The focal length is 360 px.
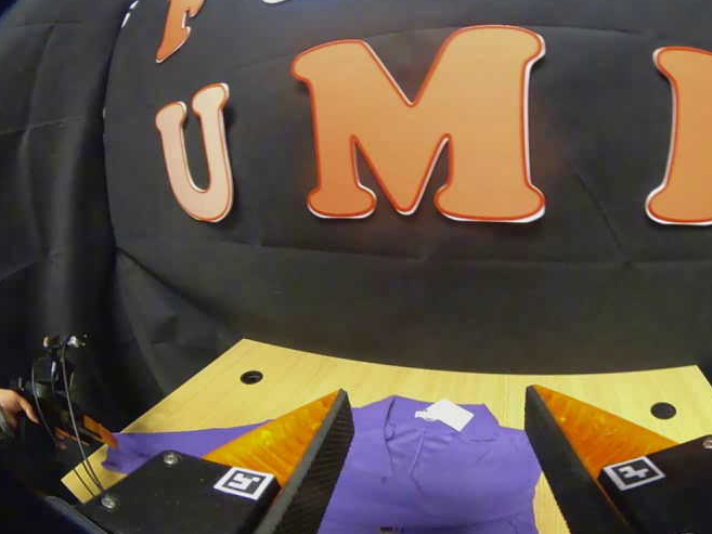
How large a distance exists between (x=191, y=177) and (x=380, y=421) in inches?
25.45

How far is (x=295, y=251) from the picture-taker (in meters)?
0.64

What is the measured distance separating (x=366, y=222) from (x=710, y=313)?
0.65 m

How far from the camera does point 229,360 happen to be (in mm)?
811

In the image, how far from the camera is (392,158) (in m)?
0.46

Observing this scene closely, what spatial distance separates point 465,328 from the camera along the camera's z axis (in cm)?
59.0

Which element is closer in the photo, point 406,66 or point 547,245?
point 406,66

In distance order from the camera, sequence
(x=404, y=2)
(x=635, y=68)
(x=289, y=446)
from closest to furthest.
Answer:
(x=289, y=446)
(x=635, y=68)
(x=404, y=2)

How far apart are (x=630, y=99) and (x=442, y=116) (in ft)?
0.83

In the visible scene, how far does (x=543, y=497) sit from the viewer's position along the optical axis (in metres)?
0.32

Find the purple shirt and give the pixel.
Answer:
[435,486]

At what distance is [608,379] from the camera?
1.739 ft

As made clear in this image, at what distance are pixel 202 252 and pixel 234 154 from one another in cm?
28.8

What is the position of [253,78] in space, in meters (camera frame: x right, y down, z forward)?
(-0.194, -0.355, 0.499)

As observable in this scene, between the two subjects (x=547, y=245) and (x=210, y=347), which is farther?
(x=210, y=347)

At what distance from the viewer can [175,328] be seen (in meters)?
0.95

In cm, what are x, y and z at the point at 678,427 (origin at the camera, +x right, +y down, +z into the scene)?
(52.5, 33.8, 33.9)

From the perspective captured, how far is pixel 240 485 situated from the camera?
0.07 meters
